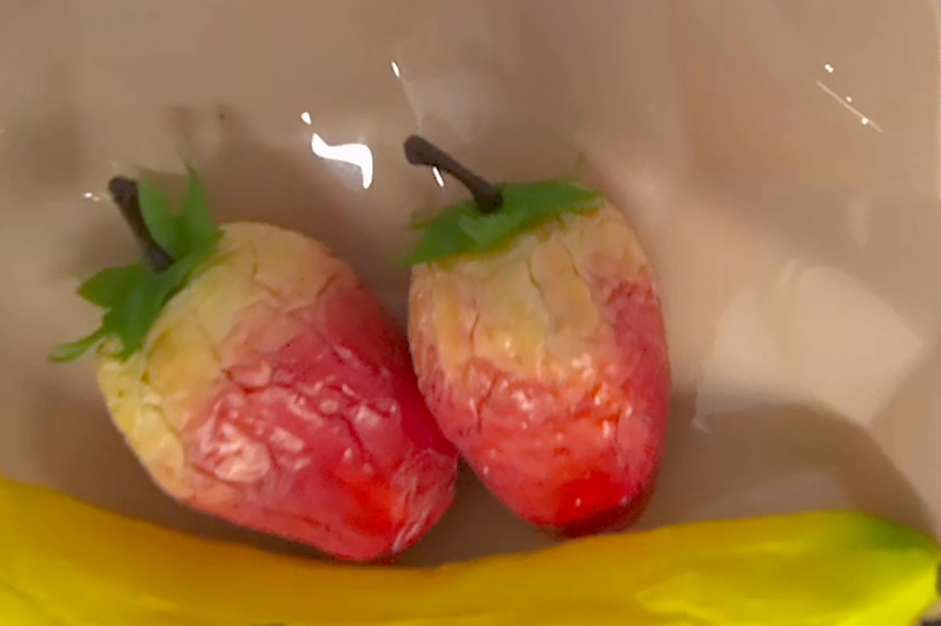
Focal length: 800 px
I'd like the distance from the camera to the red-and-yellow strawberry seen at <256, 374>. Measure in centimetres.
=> approximately 14.1 centimetres
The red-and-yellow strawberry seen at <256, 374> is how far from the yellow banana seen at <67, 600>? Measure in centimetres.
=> approximately 4.8 centimetres
